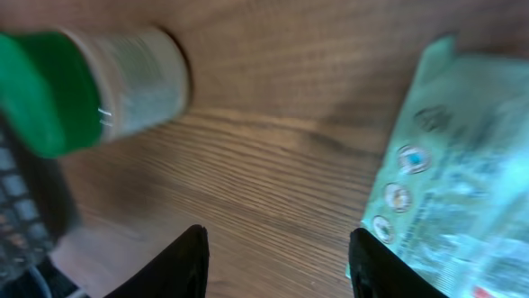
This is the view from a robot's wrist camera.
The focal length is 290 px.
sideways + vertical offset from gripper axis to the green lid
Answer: The planar move that aligns the end effector with the green lid is 10.9 cm left and 3.4 cm up.
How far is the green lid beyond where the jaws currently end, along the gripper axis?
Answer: Depth-wise, along the approach, the green lid lies in front of the fingers by 5.7 cm.
